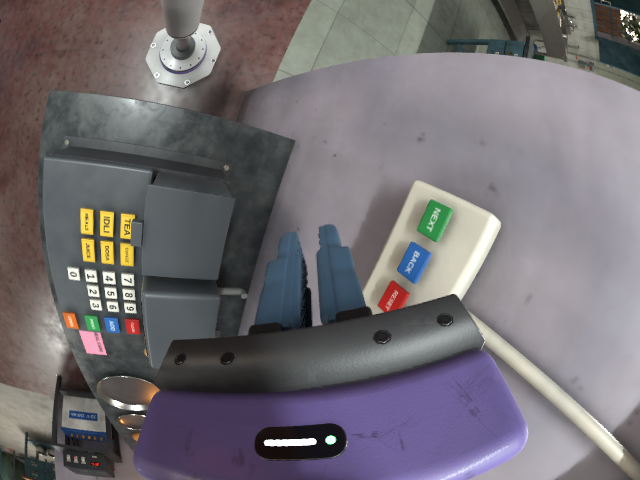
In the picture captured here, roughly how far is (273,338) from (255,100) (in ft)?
3.545

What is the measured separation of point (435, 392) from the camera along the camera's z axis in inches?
1.57

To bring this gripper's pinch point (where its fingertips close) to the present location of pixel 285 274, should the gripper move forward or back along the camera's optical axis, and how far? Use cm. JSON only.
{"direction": "back", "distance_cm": 4.5}

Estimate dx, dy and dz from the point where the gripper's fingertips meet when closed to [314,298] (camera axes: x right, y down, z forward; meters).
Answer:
(-0.005, 0.099, 0.271)

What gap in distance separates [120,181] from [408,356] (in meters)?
0.434

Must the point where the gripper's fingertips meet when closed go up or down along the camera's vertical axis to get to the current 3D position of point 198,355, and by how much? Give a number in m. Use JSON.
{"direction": "down", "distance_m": 0.030}

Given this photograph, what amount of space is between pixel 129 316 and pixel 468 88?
2.310 ft

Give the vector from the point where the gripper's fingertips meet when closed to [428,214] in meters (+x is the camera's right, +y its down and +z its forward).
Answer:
(0.105, -0.029, 0.057)

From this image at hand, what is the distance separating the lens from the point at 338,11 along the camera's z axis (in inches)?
40.79

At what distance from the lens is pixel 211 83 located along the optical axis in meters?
0.977

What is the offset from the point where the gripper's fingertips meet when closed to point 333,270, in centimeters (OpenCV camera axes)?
(1.1, 0.8, -5.0)

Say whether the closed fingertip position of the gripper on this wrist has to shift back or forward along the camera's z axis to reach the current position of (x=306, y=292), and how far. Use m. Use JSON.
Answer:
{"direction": "back", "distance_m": 0.024}

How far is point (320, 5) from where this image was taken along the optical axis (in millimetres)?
973

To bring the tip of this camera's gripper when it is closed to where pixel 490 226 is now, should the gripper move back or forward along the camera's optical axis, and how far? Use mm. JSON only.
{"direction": "forward", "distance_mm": 19}

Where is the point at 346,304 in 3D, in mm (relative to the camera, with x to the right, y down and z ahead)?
(9, 23, 84)

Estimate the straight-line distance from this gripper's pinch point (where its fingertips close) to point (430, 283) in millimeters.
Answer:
130

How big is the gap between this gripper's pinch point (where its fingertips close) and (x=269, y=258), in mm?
452

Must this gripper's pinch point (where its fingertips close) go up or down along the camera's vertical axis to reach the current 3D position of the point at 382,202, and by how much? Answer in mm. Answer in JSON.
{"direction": "up", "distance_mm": 56}

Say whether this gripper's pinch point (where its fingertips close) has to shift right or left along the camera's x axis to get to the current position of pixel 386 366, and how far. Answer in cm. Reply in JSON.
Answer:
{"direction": "right", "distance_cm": 2.0}

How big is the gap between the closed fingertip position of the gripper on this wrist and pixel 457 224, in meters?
0.137
